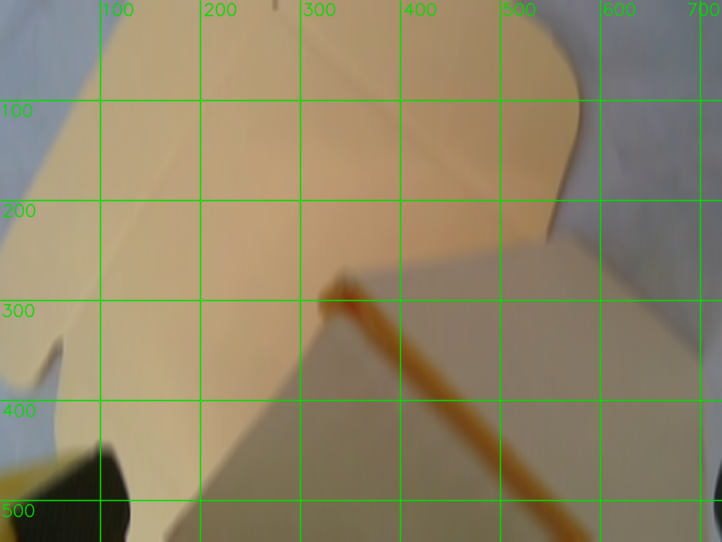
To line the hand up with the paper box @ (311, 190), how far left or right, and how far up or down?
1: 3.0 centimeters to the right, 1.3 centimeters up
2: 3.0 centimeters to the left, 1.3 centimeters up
2

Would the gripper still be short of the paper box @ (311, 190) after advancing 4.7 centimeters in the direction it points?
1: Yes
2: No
1

